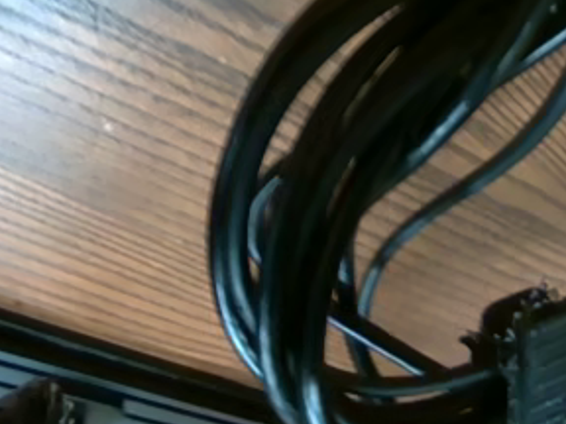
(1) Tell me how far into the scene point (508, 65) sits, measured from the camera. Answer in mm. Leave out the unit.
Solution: 102
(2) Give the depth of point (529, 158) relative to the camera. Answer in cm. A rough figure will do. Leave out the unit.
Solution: 22
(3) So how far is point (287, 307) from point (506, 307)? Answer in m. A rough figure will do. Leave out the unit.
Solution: 0.05
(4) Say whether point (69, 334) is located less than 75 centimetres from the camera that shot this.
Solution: yes
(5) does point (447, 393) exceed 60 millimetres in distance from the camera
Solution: yes
